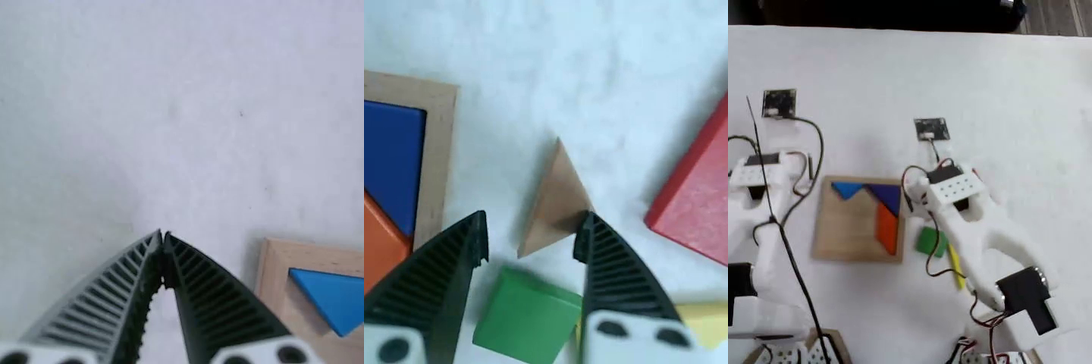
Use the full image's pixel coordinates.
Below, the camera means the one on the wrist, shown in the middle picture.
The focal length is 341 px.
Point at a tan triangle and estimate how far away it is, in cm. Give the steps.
Pixel: (557, 199)
Edge pixels: (535, 197), (583, 213)
Apparent size = √((583 − 535)² + (213 − 197)²) = 51 px
Physical size ≈ 1.8 cm
Depth = focal length × physical size ÷ apparent size = 341 × 1.8 ÷ 51 = 12.0 cm
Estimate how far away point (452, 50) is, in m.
0.115
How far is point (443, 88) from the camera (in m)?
0.111
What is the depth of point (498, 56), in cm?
11.4
